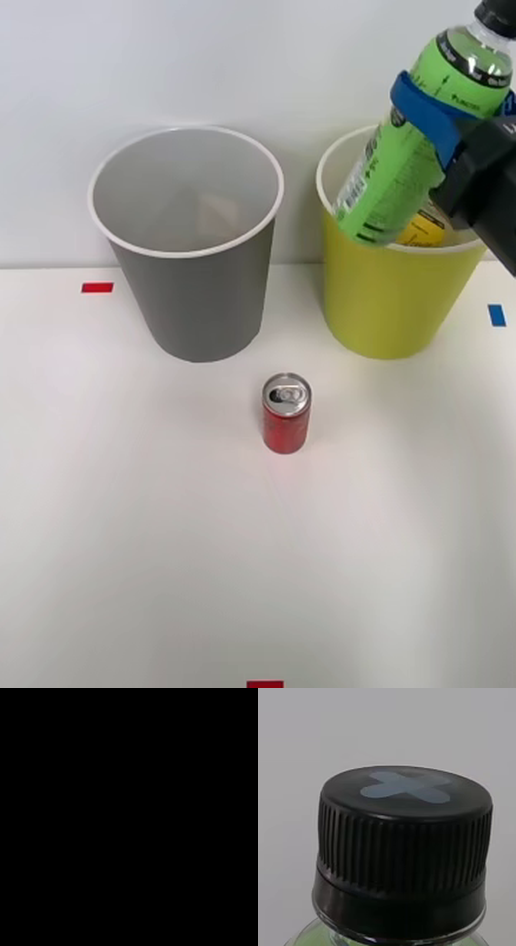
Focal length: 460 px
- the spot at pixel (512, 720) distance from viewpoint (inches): 13
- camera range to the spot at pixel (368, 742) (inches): 13
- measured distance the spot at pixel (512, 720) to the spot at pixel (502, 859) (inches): 4
